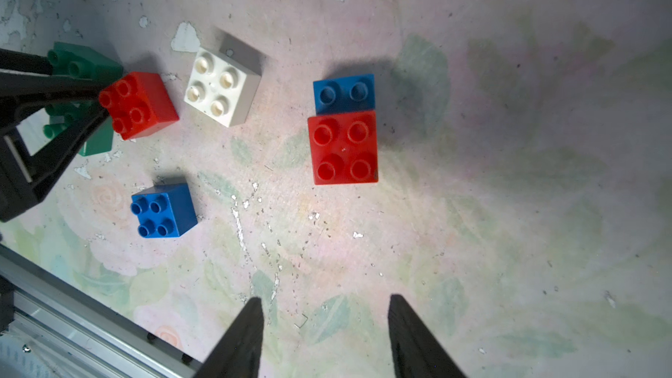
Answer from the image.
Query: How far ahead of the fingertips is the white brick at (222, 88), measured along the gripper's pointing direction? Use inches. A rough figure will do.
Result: 3 inches
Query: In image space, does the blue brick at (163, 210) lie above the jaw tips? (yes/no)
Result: yes
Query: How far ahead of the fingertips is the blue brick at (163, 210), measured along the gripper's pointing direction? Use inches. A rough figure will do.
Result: 3 inches
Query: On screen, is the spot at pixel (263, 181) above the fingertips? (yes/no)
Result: yes
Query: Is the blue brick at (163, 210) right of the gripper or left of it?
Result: left
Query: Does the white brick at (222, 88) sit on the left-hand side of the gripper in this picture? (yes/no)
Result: yes
